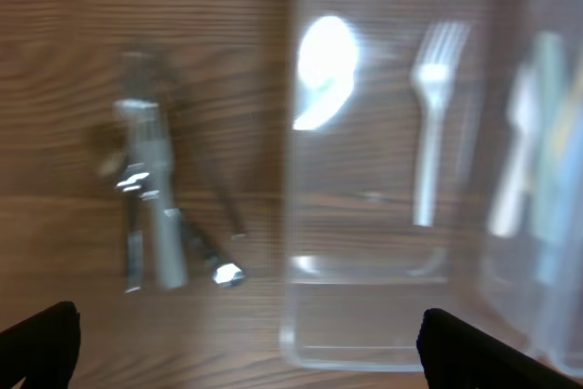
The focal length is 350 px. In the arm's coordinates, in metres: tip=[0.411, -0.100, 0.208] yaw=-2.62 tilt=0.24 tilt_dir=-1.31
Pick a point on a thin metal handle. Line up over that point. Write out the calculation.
Thin metal handle: at (431, 134)
Going straight down, the gripper lands at: (234, 178)
Offset right in the image ~ 0.172 m
Offset up in the image ~ 0.040 m
Image right, in the arm's axes = (cos(yaw), sin(yaw)) = (cos(-2.62), sin(-2.62)) = (-0.867, -0.498)
Image up, in the arm's axes = (-sin(yaw), cos(yaw)) = (0.498, -0.867)
Move = offset right * image right + offset up * image up = 0.172 * (-0.867, -0.498) + 0.040 * (0.498, -0.867) = (-0.129, -0.120) m
New position = tip + move = (0.411, -0.100) + (-0.129, -0.120) = (0.282, -0.220) m
Length of the move = sqrt((-0.129)**2 + (-0.120)**2) = 0.176 m
Lined up before moving (within 0.02 m)? 0.176 >= 0.02, so no
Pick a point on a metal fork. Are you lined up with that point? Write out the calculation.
Metal fork: at (436, 65)
Going straight down, the gripper lands at: (234, 178)
Offset right in the image ~ 0.170 m
Offset up in the image ~ 0.097 m
Image right, in the arm's axes = (cos(yaw), sin(yaw)) = (cos(-2.62), sin(-2.62)) = (-0.867, -0.498)
Image up, in the arm's axes = (-sin(yaw), cos(yaw)) = (0.498, -0.867)
Move = offset right * image right + offset up * image up = 0.170 * (-0.867, -0.498) + 0.097 * (0.498, -0.867) = (-0.099, -0.169) m
New position = tip + move = (0.411, -0.100) + (-0.099, -0.169) = (0.312, -0.269) m
Length of the move = sqrt((-0.099)**2 + (-0.169)**2) = 0.196 m
Lined up (within 0.02 m)? 0.196 >= 0.02, so no
